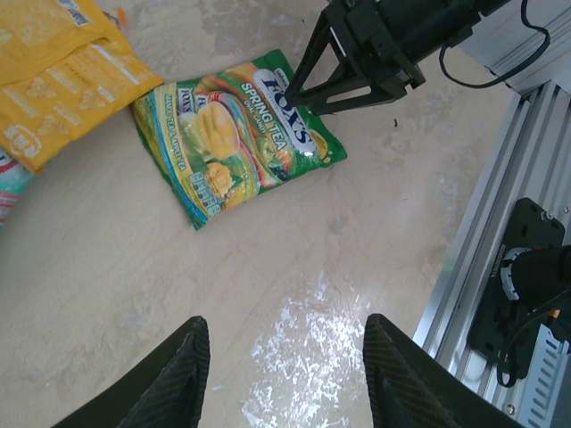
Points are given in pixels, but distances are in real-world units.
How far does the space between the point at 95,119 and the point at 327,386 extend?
293mm

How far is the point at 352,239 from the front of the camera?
0.344 meters

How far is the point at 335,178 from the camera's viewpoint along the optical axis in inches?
14.00

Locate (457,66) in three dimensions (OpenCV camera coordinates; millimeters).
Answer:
(230, -190, 451)

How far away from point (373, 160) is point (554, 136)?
0.299 meters

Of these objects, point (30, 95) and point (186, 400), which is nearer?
point (186, 400)

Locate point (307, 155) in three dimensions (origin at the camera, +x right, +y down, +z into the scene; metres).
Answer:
(0.024, -0.052, 0.324)

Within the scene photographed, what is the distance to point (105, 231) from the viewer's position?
28.2 centimetres

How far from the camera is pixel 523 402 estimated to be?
0.353 metres

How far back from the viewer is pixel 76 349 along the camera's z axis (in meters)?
0.255

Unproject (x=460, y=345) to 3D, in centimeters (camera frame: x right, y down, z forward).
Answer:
(18.2, 13.6, 35.1)

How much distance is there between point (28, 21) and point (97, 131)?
0.092 metres

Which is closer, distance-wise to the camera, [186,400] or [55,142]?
[186,400]

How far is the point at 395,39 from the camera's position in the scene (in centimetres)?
26.0

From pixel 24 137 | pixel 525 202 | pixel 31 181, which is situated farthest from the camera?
pixel 525 202

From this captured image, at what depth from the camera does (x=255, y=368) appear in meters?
0.288

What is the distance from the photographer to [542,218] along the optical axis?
1.355 feet

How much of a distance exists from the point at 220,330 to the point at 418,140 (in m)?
0.298

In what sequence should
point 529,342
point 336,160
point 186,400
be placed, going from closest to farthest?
point 186,400 → point 336,160 → point 529,342

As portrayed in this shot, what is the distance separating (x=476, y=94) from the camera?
449mm

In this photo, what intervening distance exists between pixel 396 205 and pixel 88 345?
308mm

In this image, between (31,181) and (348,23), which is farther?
(31,181)

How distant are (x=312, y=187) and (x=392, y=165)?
3.95 inches
